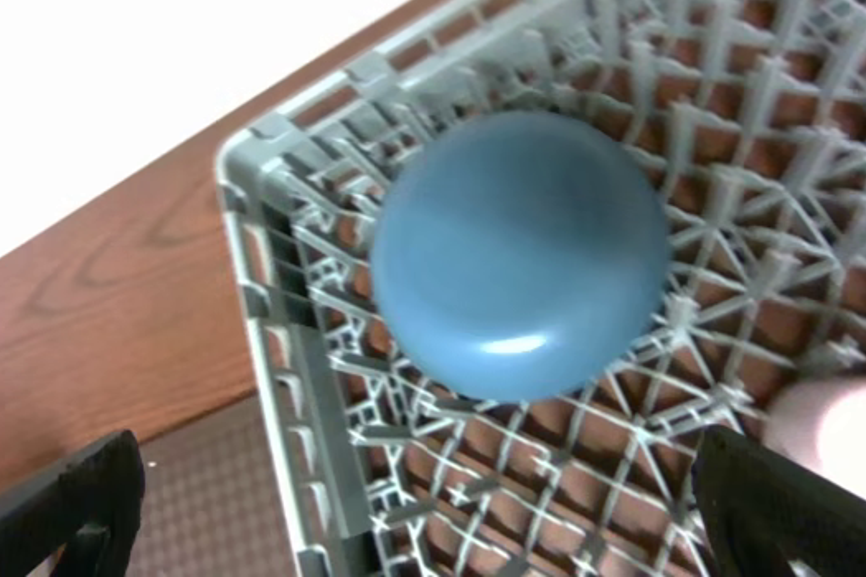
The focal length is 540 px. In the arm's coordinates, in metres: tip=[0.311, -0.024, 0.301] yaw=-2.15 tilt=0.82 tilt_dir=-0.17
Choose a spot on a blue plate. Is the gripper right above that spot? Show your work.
Blue plate: at (520, 248)
Spot straight below the gripper: (598, 455)
Offset right in the image ≈ -0.023 m
Offset up in the image ≈ 0.116 m
Image right, in the arm's axes = (cos(yaw), sin(yaw)) = (cos(-2.15), sin(-2.15)) = (-0.547, -0.837)
Image up, in the arm's axes = (-sin(yaw), cos(yaw)) = (0.837, -0.547)
Move = offset right * image right + offset up * image up = -0.023 * (-0.547, -0.837) + 0.116 * (0.837, -0.547) = (0.110, -0.044) m
New position = tip + move = (0.311, -0.024) + (0.110, -0.044) = (0.421, -0.068) m
Length of the move = sqrt(0.110^2 + (-0.044)^2) = 0.118 m
Lined up (within 0.02 m)? 0.118 >= 0.02, so no
